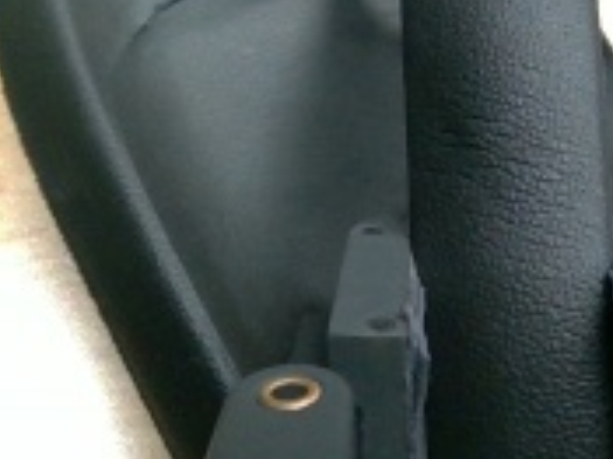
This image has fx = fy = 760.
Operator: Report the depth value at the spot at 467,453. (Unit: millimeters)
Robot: It's about 81 mm away.
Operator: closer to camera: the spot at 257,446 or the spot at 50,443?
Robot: The spot at 257,446 sits closer.
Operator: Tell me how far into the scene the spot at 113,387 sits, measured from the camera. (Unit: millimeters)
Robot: About 152 mm from the camera.
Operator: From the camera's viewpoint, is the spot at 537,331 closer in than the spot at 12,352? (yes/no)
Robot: yes
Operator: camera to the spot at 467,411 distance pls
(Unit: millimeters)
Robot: Its depth is about 82 mm.
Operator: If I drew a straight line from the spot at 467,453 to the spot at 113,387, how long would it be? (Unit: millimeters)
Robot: It's about 89 mm.
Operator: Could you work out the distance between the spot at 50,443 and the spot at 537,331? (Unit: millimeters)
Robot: Approximately 101 mm.
